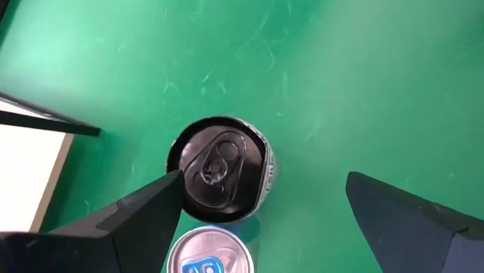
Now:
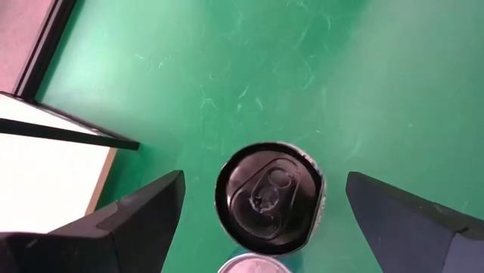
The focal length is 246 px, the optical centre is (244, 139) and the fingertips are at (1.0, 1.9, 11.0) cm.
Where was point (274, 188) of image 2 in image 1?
[223, 160]
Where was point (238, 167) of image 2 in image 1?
[189, 143]
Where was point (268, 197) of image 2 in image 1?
[218, 169]
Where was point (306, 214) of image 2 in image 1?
[253, 181]
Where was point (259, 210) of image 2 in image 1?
[210, 182]
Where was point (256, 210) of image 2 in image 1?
[207, 182]
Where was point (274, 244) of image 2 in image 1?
[225, 213]
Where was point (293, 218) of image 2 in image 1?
[242, 186]
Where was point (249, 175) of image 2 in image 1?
[198, 150]
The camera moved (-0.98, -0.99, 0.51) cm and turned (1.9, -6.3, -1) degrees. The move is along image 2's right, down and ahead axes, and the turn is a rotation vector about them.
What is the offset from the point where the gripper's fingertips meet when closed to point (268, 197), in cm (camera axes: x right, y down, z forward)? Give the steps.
In image 1: (218, 169)
Lens distortion: small
Corrected for the turn = (218, 169) rotated by (-1.9, 6.3, 1) degrees = (245, 177)
Shift in x = 245 - 268 = -23 px
Pixels from centre = 245 - 244 = 1 px
Depth = (focal length * move right - pixels from centre * move ahead) / shift = (246 * (-0.98) - 1 * 0.51) / (-23) = (-241.08 - 0.51) / (-23) = -241.59 / (-23) = 10.5 cm
Right of the camera = (x - centre x) * depth / focal length = (268 - 244) * 10.5 / 246 = 1.0 cm
Down from the camera = (y - centre y) * depth / focal length = (197 - 139) * 10.5 / 246 = 2.5 cm
From the fingertips = (right, down, depth) - fingertips = (1.0, 2.5, 10.5) - (1.0, 1.9, 11.0) = (0.0, 0.6, -0.5) cm
Is that point where the fingertips would close? yes
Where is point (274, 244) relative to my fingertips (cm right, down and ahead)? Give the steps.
In image 1: (225, 213)
Lens distortion: small
Corrected for the turn = (225, 213) rotated by (-1.9, 6.3, 1) degrees = (251, 222)
Shift in x = 251 - 274 = -23 px
Pixels from centre = 251 - 244 = 7 px
Depth = (focal length * move right - pixels from centre * move ahead) / shift = (246 * (-0.98) - 7 * 0.51) / (-23) = (-241.08 - 3.57) / (-23) = -244.65 / (-23) = 10.6 cm
Right of the camera = (x - centre x) * depth / focal length = (274 - 244) * 10.6 / 246 = 1.3 cm
Down from the camera = (y - centre y) * depth / focal length = (244 - 139) * 10.6 / 246 = 4.5 cm
From the fingertips = (right, down, depth) - fingertips = (1.3, 4.5, 10.6) - (1.0, 1.9, 11.0) = (0.3, 2.6, -0.4) cm
Is that point where the fingertips would close? no
